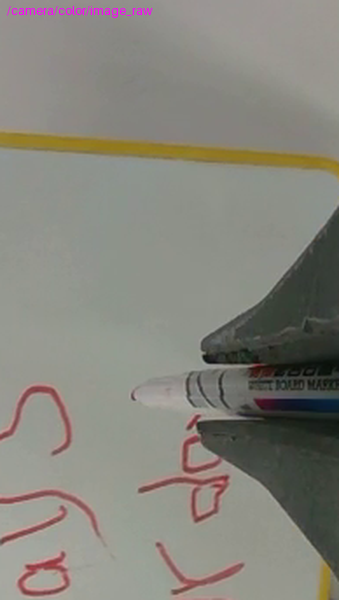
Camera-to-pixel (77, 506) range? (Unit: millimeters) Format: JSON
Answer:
{"estimate_mm": 339}
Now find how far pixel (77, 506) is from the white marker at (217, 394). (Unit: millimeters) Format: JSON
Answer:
{"estimate_mm": 222}
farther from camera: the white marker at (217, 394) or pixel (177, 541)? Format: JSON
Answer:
{"estimate": "pixel (177, 541)"}
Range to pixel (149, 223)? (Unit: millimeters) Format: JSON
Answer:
{"estimate_mm": 343}
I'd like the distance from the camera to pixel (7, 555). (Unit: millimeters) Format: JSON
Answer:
{"estimate_mm": 329}
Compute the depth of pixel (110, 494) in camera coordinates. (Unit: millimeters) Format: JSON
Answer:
{"estimate_mm": 345}
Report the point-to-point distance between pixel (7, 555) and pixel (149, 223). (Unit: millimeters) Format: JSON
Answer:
{"estimate_mm": 163}
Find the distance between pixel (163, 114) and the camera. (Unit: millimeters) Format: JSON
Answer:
{"estimate_mm": 473}
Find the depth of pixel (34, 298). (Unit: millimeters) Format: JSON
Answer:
{"estimate_mm": 326}
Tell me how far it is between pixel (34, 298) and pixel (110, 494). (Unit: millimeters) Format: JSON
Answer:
{"estimate_mm": 98}
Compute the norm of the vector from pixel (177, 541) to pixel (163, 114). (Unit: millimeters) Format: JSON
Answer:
{"estimate_mm": 256}
